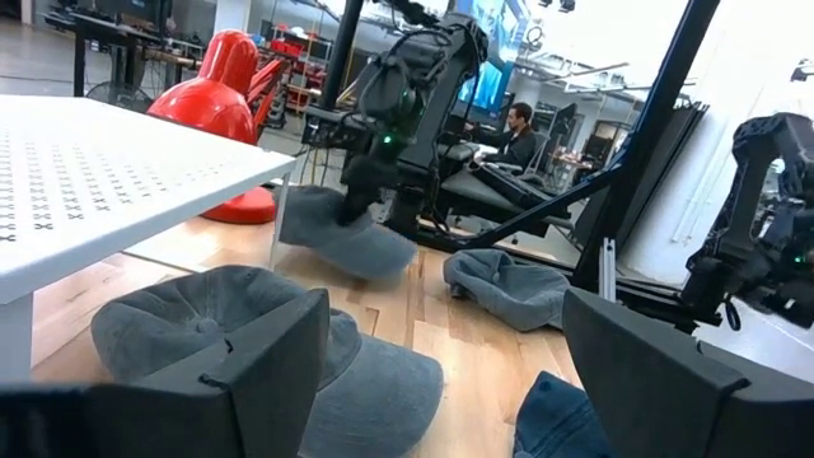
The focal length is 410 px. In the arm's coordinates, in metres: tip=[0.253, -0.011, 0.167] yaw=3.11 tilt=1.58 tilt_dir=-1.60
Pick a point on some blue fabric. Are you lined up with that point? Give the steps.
Blue fabric: pixel (557, 433)
Going straight down, the gripper lands at: (404, 430)
Error right in the image ≈ 0.148 m
Error up in the image ≈ 0.148 m
Image right, in the arm's axes = (cos(yaw), sin(yaw)) = (cos(3.11), sin(3.11)) = (-1.000, 0.032)
Image up, in the arm's axes = (-sin(yaw), cos(yaw)) = (-0.032, -1.000)
Move = error right × image right + error up × image up = 0.148 × (-1.000, 0.032) + 0.148 × (-0.032, -1.000) = (-0.153, -0.143) m
Goal = tip + move = (0.253, -0.011) + (-0.153, -0.143) = (0.100, -0.154) m
Length of the move = √((-0.153)² + (-0.143)²) = 0.209 m
Lined up (within 0.02 m)? 0.209 ≥ 0.02, so no
